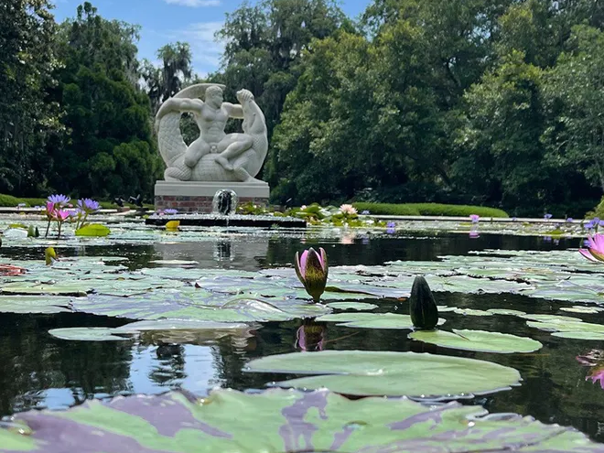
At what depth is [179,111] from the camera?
51.9 ft

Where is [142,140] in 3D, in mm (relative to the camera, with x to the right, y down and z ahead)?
(-5858, -3156, 26180)

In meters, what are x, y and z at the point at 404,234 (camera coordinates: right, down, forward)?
(1.04, 0.08, 7.36)

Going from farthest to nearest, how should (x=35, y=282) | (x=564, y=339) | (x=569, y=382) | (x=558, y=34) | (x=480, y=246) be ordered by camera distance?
(x=558, y=34)
(x=480, y=246)
(x=35, y=282)
(x=564, y=339)
(x=569, y=382)

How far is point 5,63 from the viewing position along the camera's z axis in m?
18.8

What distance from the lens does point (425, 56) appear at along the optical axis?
2397 centimetres

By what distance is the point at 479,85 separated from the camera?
22498mm

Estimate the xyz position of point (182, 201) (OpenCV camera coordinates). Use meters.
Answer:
(-2.52, -0.52, 15.14)

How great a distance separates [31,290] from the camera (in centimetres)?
202

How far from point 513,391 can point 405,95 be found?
23.0 metres

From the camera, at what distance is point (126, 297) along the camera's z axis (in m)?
1.87

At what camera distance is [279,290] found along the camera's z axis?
7.09 ft

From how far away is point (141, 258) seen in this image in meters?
3.41

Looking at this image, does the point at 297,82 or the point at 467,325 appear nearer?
the point at 467,325

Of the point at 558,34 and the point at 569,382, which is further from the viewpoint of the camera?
the point at 558,34

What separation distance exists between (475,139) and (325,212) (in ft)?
41.4

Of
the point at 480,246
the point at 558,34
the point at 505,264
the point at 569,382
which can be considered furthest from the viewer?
the point at 558,34

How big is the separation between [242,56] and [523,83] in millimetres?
14650

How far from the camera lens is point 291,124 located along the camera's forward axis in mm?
27369

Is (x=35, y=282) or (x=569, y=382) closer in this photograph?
(x=569, y=382)

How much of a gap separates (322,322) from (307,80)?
2684 centimetres

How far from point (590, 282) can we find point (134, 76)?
31816 millimetres

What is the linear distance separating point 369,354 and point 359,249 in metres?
3.45
